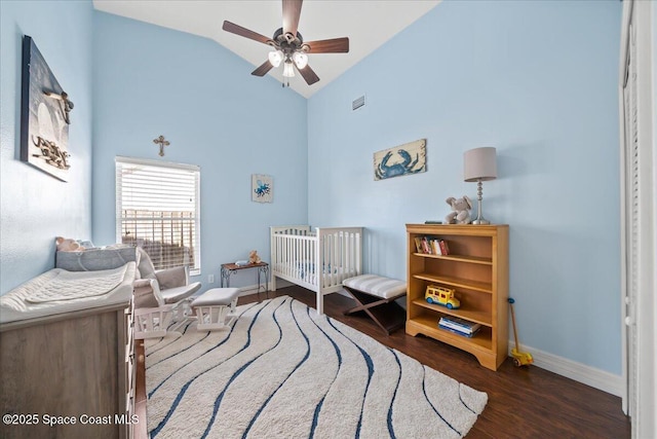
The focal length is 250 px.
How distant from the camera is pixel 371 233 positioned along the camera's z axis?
11.2 ft

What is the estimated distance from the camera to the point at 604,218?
1.70 metres

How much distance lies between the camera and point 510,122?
213cm

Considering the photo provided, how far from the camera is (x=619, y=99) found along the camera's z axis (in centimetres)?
156

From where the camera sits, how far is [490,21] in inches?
88.7

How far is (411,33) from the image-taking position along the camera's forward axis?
2.91 m

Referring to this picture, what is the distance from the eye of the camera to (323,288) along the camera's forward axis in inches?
119

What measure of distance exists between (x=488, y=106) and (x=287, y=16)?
190 cm

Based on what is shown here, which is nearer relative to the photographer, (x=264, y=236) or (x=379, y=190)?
(x=379, y=190)

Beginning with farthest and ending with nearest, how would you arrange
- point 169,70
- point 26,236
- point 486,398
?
point 169,70, point 486,398, point 26,236

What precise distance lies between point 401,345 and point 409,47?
10.8ft

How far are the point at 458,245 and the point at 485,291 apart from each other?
54 centimetres

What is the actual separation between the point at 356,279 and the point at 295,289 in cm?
148

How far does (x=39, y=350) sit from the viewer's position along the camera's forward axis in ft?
2.83

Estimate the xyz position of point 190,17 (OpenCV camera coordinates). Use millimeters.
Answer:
(-1778, -2590, 3178)

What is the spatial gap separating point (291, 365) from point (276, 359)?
0.52 ft

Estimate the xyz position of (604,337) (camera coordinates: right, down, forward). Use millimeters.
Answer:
(1903, 815, 1704)

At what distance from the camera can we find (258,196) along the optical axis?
4.08 m

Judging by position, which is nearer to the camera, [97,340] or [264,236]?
[97,340]

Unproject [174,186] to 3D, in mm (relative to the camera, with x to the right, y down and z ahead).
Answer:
(-2130, -453, 3402)

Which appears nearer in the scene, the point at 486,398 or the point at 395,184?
the point at 486,398

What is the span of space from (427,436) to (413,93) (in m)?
3.12

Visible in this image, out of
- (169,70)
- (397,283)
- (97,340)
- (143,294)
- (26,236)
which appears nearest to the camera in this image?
(97,340)
